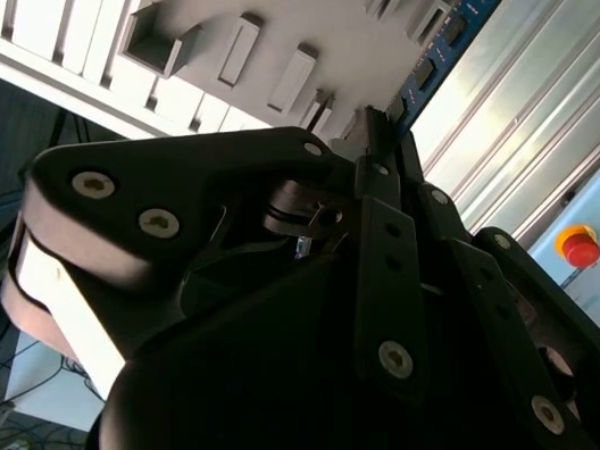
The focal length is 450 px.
I'm about to grab the red button. How wide is it? 2.7 centimeters
